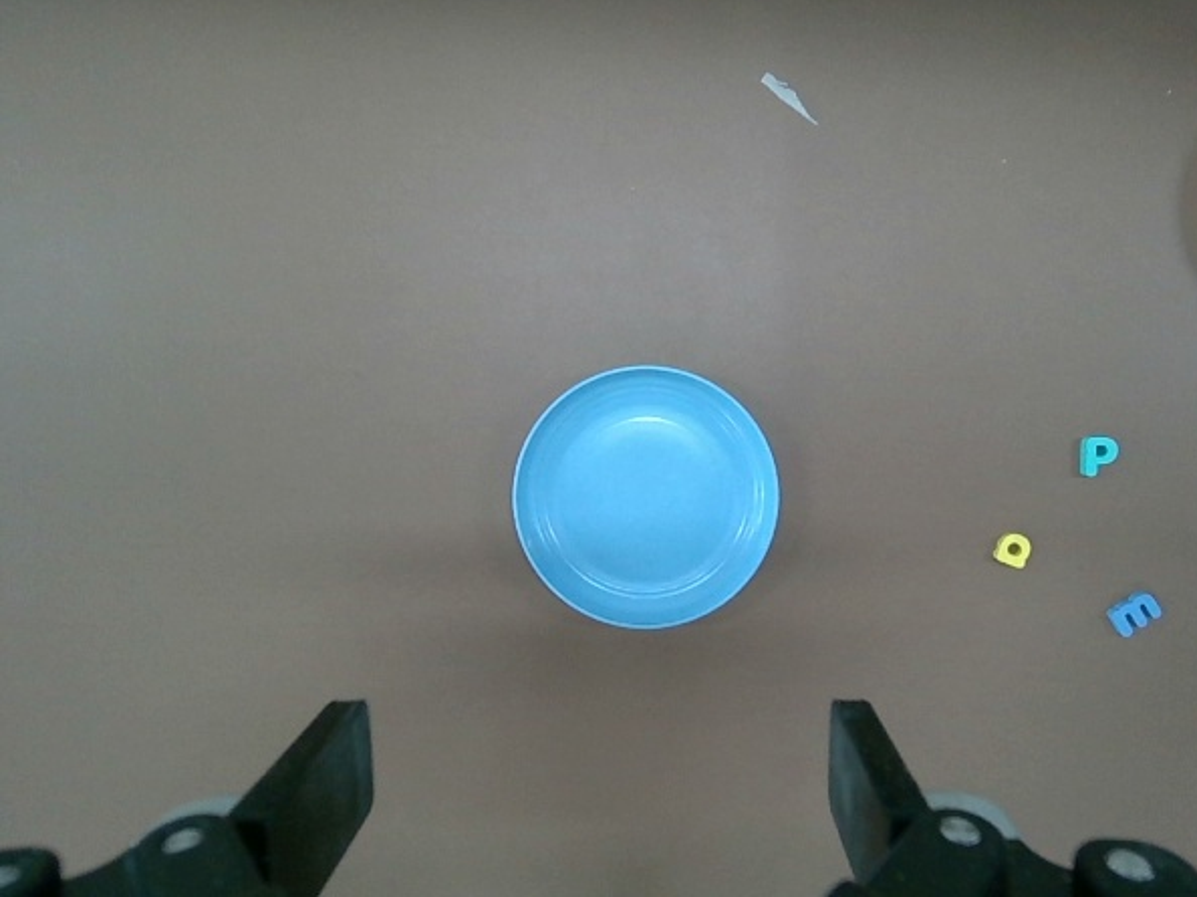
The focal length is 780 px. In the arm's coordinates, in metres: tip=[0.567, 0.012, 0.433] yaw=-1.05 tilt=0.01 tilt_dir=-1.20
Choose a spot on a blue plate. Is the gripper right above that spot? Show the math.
Blue plate: at (647, 482)
Spot straight below the gripper: (633, 453)
Gap right in the picture ~ 0.010 m
Gap up in the picture ~ -0.022 m
Picture right, in the arm's axes = (cos(yaw), sin(yaw)) = (cos(-1.05), sin(-1.05)) = (0.498, -0.867)
Picture up, in the arm's axes = (-sin(yaw), cos(yaw)) = (0.867, 0.498)
Move = gap right * picture right + gap up * picture up = 0.010 * (0.498, -0.867) + (-0.022) * (0.867, 0.498) = (-0.014, -0.020) m
Target = tip + move = (0.567, 0.012) + (-0.014, -0.020) = (0.553, -0.008) m
Length of the move = sqrt((-0.014)**2 + (-0.020)**2) = 0.024 m
Lined up (within 0.02 m)? 0.024 >= 0.02, so no
